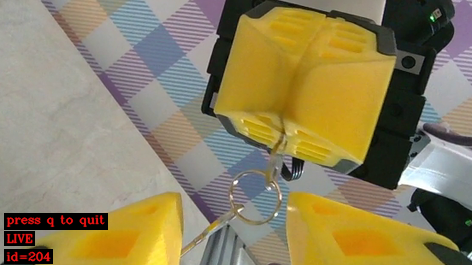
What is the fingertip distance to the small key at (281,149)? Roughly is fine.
22 millimeters, roughly.
